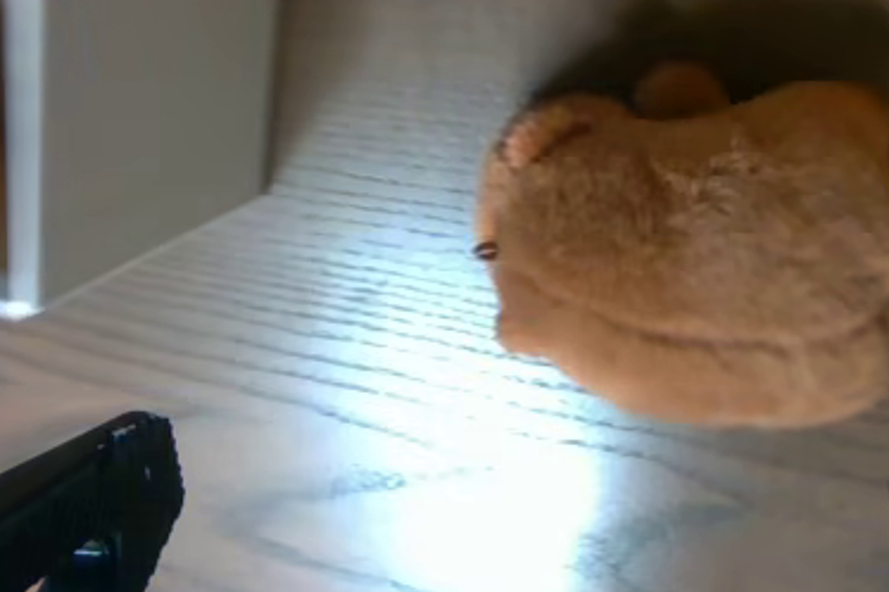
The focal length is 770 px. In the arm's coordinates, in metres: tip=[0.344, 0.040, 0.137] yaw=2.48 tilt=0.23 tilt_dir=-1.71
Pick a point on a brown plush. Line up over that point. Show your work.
Brown plush: pixel (695, 219)
Going straight down, the gripper lands at: (573, 289)
Error right in the image ≈ 0.025 m
Error up in the image ≈ 0.015 m
Image right, in the arm's axes = (cos(yaw), sin(yaw)) = (cos(2.48), sin(2.48)) = (-0.789, 0.614)
Image up, in the arm's axes = (-sin(yaw), cos(yaw)) = (-0.614, -0.789)
Move = error right × image right + error up × image up = 0.025 × (-0.789, 0.614) + 0.015 × (-0.614, -0.789) = (-0.029, 0.004) m
Goal = tip + move = (0.344, 0.040) + (-0.029, 0.004) = (0.315, 0.044) m
Length of the move = √((-0.029)² + 0.004²) = 0.029 m
Lined up already (within 0.02 m)? 0.029 ≥ 0.02, so no
